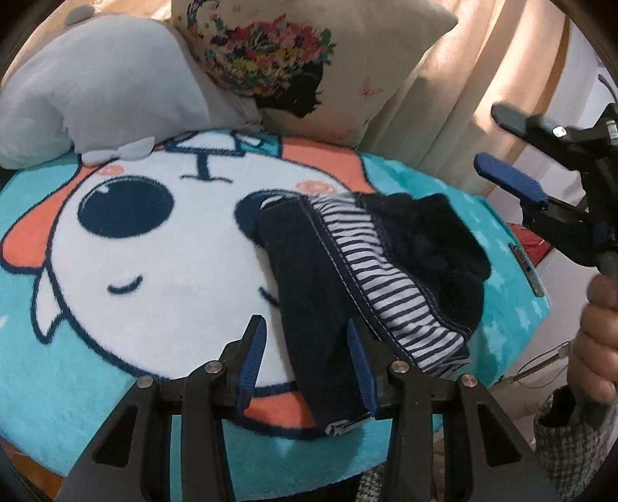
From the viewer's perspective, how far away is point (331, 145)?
35.3 cm

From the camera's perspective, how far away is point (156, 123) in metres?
0.20

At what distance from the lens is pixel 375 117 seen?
0.35 meters

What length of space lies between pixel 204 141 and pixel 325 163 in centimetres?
16.5

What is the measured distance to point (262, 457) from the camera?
92mm

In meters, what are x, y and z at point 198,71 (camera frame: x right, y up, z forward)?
(-0.134, 0.232, 0.201)

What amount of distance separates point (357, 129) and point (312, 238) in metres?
0.28

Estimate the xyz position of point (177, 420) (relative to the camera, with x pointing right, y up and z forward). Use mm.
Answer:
(-69, -86, 91)

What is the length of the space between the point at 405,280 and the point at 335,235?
0.171 ft

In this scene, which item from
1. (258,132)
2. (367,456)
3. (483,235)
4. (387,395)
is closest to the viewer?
(387,395)

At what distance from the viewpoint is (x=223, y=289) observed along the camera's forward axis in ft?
0.49

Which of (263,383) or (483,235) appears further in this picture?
(483,235)

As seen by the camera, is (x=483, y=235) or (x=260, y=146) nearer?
(x=260, y=146)

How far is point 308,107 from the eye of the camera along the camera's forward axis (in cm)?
27.7

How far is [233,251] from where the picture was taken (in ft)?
0.56

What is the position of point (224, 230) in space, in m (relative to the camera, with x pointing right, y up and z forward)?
(-0.066, 0.023, 0.183)

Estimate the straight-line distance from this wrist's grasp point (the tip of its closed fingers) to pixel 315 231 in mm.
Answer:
57

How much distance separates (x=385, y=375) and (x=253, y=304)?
0.10 meters

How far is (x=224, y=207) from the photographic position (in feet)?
0.65

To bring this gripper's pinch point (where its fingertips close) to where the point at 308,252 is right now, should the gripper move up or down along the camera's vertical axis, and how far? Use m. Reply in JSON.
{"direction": "up", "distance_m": 0.039}

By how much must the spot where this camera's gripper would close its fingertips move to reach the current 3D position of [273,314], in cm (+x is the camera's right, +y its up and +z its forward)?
(-2.1, -0.1, 2.0)

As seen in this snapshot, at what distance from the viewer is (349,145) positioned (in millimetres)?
376

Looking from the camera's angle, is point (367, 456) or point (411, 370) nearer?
point (411, 370)

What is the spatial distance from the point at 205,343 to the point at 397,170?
40.4cm

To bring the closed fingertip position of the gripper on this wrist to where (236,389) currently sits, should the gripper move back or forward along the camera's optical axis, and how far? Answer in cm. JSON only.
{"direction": "back", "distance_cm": 6.5}

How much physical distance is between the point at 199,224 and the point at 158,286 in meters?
0.07

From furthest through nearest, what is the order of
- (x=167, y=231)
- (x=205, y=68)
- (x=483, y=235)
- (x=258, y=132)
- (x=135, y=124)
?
(x=483, y=235)
(x=258, y=132)
(x=205, y=68)
(x=135, y=124)
(x=167, y=231)
